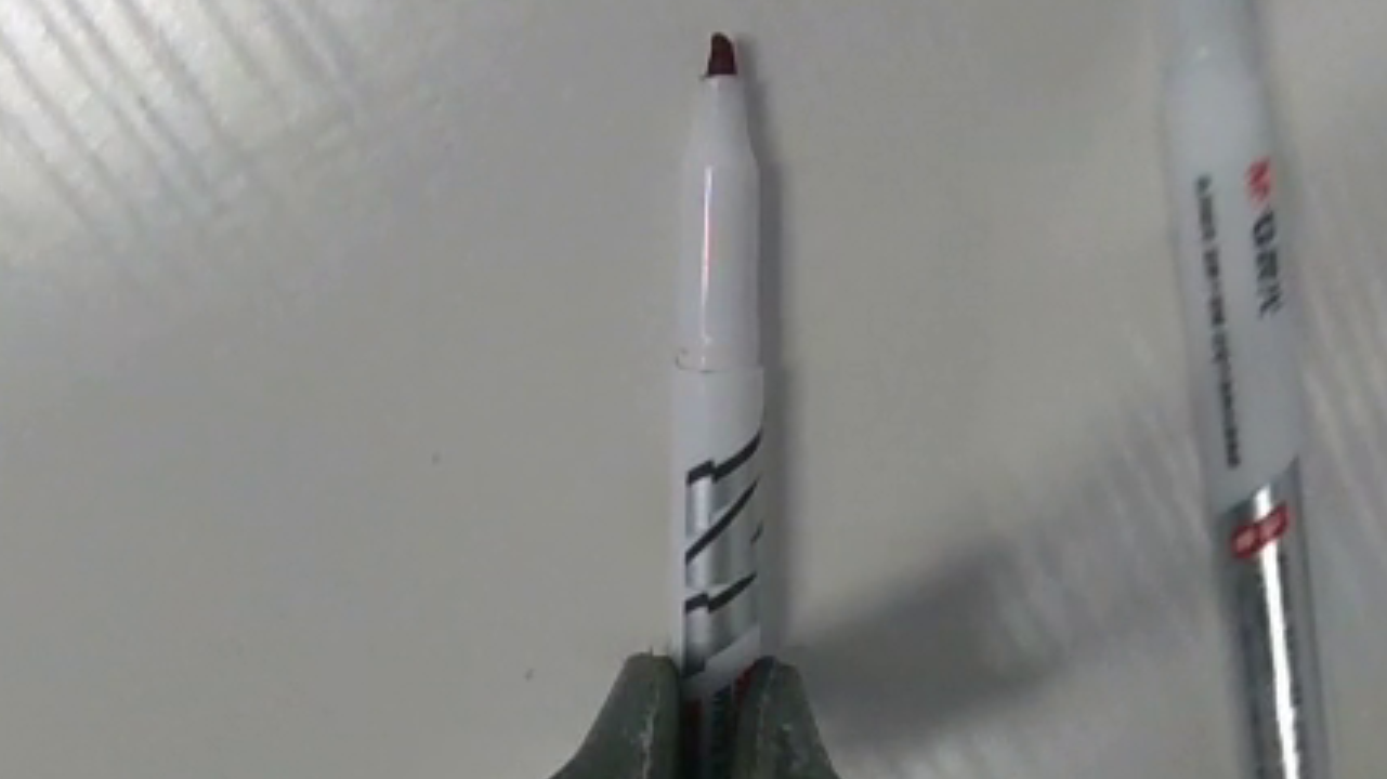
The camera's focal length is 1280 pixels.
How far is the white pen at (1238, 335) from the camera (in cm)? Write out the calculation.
Real size ~ 1.1 cm
Edge pixels: (1189, 342), (1295, 329)
Size in the image = sqrt((1295 - 1189)**2 + (342 - 329)**2) = 107 px
Depth = focal length * real size / size in the image = 1280 * 1.1 / 107 = 13.2 cm
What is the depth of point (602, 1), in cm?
12.7
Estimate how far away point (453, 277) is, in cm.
13.7
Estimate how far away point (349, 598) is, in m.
0.150
